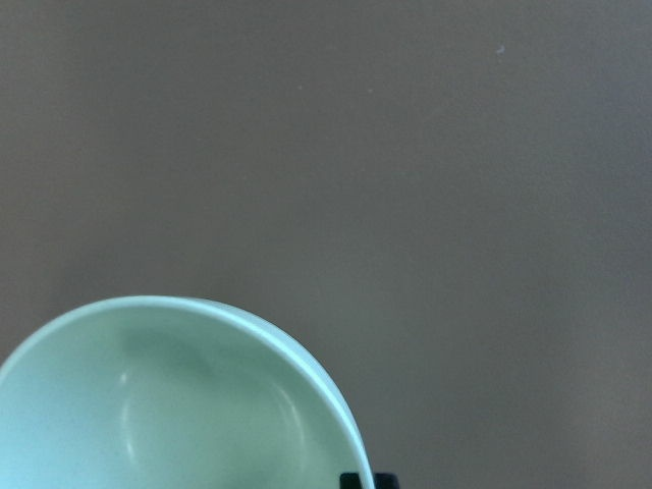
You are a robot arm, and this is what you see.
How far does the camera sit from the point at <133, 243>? 21.2 cm
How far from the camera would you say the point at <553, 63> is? 17.1 cm
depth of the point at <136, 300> 17.8 cm
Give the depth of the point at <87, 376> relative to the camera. 17.9 cm
